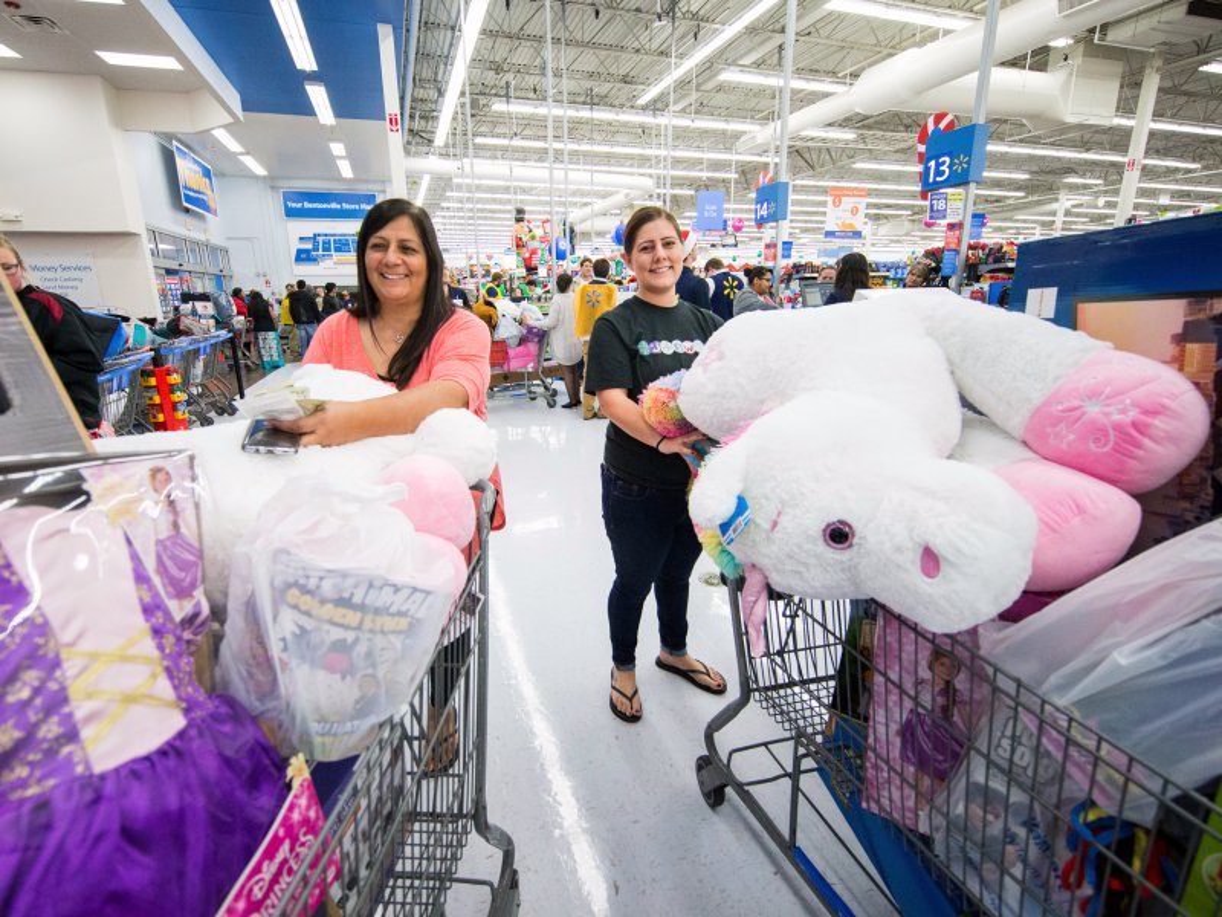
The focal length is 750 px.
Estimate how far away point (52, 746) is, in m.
0.86
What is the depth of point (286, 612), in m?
0.96
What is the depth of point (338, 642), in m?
0.97
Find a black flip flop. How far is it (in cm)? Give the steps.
Location: (692, 674)
Edges: (654, 661), (726, 686)
Apparent size = √((726 − 654)² + (686 − 661)²) = 76 px
Real size ≈ 25.3 cm
Distance from the camera = focal length × real size / apparent size = 750 × 25.3 / 76 = 249.7 cm
